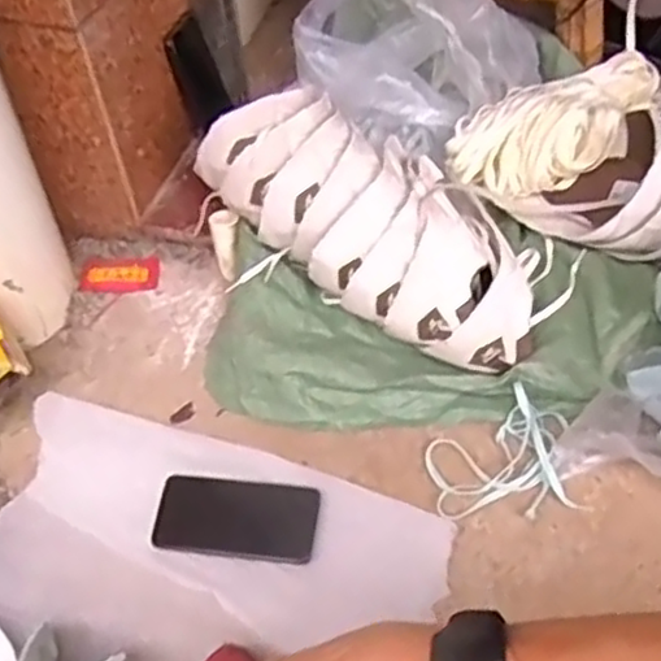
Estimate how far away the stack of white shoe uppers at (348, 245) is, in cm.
85.4
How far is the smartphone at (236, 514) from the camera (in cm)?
80.5
